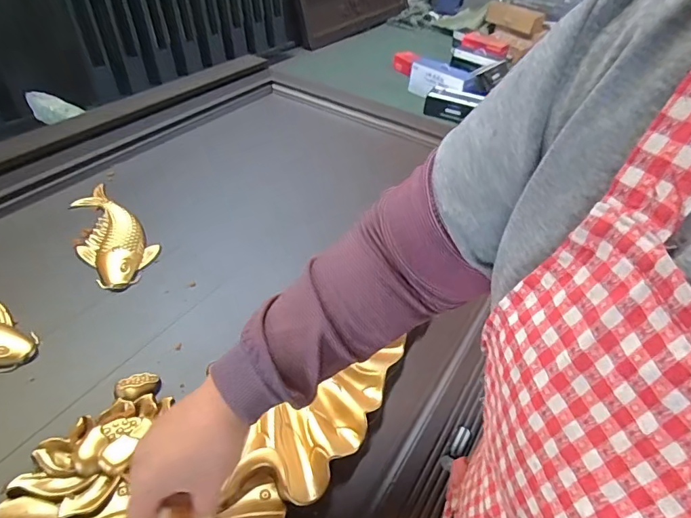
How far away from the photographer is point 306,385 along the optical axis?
1.201 feet

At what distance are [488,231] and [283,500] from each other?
335mm

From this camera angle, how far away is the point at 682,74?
17.7 cm

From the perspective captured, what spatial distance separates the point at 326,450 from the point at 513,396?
30.8cm

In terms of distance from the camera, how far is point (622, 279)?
0.19 meters

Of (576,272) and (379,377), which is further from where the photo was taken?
(379,377)

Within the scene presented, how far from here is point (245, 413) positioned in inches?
14.22

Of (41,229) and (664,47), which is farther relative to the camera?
(41,229)

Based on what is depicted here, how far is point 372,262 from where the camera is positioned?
1.205 ft

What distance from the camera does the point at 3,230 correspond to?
2.288ft

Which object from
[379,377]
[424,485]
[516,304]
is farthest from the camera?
[379,377]

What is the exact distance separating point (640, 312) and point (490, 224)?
0.355ft

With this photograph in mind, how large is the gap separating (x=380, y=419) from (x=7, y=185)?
743 millimetres

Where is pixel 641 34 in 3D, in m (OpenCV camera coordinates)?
(0.110, -0.084, 0.184)

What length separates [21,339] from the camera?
1.783ft

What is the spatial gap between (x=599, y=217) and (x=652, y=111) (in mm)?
42

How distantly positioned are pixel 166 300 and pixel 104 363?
0.403 feet

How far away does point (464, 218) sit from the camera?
28.8 cm

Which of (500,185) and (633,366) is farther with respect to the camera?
(500,185)

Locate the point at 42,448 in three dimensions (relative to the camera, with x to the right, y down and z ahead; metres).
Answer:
(-0.315, 0.197, 0.445)

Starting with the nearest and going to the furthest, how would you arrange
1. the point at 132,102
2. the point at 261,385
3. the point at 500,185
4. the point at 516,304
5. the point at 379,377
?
the point at 516,304 < the point at 500,185 < the point at 261,385 < the point at 379,377 < the point at 132,102

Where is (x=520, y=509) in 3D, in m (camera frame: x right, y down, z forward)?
(0.079, 0.115, 0.216)

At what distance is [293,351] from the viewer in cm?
36.1
